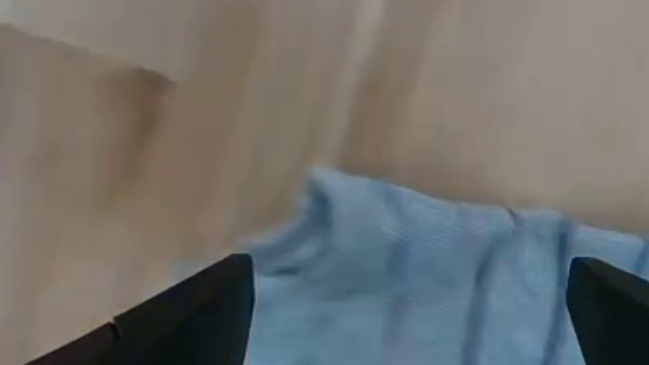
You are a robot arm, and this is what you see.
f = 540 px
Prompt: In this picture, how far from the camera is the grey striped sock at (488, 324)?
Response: 6.3 in

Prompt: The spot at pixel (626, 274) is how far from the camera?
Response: 3.5 in

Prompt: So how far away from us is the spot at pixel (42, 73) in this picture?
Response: 5.8 in

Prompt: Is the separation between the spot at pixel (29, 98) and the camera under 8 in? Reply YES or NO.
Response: YES

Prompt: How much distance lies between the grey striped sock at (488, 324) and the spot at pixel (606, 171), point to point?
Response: 2.4 in

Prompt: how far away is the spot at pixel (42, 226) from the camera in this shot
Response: 6.1 in

